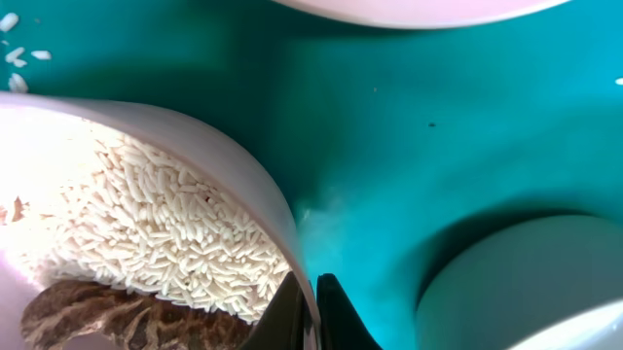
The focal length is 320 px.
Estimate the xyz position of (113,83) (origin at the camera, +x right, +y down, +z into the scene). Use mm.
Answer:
(-59, -28, 92)

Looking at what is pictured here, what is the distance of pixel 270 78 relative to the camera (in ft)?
0.306

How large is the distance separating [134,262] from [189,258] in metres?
0.019

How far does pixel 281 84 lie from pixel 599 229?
0.115m

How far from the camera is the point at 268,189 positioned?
0.326ft

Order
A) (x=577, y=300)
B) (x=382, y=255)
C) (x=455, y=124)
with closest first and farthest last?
(x=577, y=300) → (x=455, y=124) → (x=382, y=255)

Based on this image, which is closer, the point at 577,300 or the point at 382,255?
the point at 577,300

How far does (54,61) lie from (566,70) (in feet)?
0.495

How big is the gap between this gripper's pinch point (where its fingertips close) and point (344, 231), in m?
0.030

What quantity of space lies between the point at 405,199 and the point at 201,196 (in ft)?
0.230

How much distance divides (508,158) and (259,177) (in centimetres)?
8.5

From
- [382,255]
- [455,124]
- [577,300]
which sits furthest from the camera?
[382,255]

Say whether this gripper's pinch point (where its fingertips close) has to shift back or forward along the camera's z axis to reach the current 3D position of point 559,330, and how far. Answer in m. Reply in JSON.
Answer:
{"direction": "back", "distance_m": 0.019}

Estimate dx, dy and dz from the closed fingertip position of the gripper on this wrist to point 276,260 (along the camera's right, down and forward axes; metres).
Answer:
(-0.011, -0.005, 0.013)

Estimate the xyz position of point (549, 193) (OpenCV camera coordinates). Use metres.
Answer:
(0.087, 0.006, 0.114)

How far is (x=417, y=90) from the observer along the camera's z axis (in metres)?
0.096

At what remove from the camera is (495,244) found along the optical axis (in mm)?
115

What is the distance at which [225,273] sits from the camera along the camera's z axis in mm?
110

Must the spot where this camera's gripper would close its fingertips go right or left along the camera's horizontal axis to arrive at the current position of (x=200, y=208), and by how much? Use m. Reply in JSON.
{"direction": "left", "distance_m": 0.036}

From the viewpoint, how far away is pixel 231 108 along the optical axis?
0.317 ft

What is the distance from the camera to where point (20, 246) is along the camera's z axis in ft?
0.351

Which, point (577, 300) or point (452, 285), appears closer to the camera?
point (577, 300)

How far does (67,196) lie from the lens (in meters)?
0.102

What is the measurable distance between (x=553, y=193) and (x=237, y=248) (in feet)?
0.379

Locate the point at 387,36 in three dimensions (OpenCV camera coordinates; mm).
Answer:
(21, -40, 89)

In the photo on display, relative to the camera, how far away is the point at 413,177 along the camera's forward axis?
10.9 centimetres
